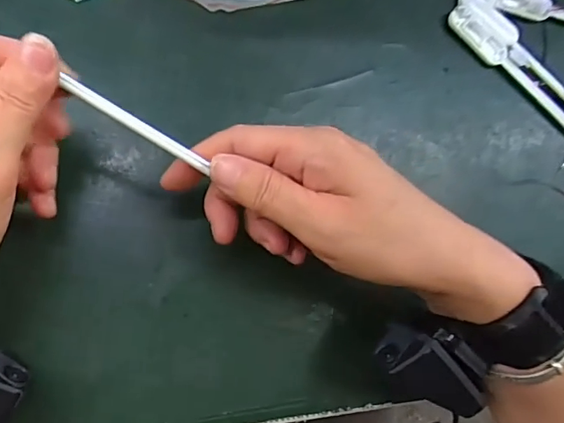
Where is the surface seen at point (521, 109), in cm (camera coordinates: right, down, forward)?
(14.9, -6.2, 36.3)

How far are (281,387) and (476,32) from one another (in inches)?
9.98

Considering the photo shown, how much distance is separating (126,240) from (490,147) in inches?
9.39

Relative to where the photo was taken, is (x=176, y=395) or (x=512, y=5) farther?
(x=512, y=5)

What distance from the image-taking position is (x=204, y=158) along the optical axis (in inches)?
9.68

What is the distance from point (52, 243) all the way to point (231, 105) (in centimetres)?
13.4

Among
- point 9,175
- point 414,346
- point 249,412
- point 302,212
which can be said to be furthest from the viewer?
point 249,412

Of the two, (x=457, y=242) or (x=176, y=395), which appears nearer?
(x=457, y=242)

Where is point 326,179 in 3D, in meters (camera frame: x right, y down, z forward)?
(0.018, -0.013, 0.230)

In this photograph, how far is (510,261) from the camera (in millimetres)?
246

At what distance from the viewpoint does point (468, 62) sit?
1.184 feet

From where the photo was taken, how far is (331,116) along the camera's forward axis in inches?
12.82

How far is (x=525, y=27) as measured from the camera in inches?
14.55

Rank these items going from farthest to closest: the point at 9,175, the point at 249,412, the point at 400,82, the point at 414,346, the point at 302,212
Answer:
the point at 400,82 → the point at 249,412 → the point at 414,346 → the point at 302,212 → the point at 9,175

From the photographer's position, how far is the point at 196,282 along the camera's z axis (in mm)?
284

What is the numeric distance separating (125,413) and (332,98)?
226 millimetres

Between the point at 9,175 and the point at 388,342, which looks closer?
the point at 9,175

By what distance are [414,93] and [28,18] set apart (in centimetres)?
23.6

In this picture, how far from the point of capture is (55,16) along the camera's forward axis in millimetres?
291

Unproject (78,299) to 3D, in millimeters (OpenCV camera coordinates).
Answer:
(-117, 50, 268)

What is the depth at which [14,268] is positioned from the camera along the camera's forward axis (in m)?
0.258

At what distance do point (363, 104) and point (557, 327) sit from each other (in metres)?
0.166

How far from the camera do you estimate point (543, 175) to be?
356 mm
